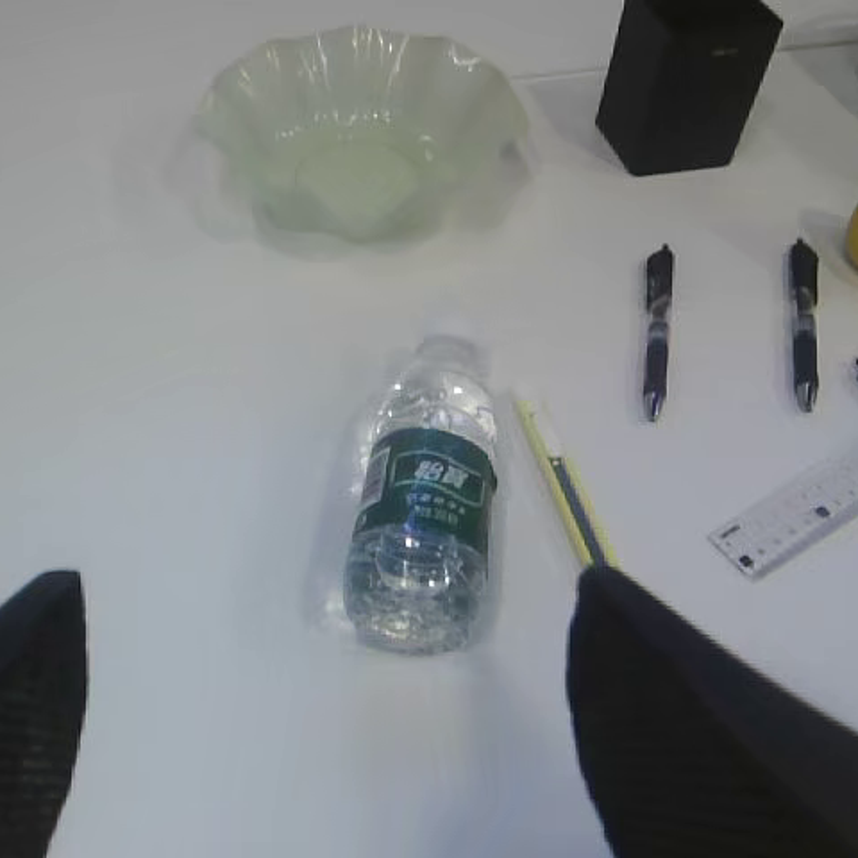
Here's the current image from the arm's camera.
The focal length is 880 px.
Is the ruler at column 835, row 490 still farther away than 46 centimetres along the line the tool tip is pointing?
No.
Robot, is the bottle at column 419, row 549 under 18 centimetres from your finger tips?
No.
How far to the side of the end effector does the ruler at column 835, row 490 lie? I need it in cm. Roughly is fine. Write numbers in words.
Twenty-six centimetres to the right.
